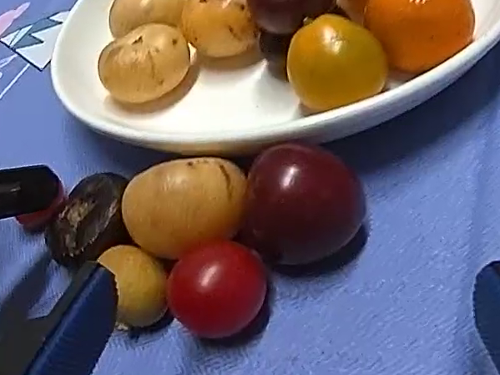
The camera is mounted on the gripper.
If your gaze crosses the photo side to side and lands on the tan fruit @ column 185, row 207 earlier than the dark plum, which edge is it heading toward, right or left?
right
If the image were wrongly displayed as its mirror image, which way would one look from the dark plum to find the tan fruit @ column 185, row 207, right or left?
right
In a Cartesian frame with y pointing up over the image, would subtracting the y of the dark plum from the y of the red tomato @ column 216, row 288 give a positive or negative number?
negative
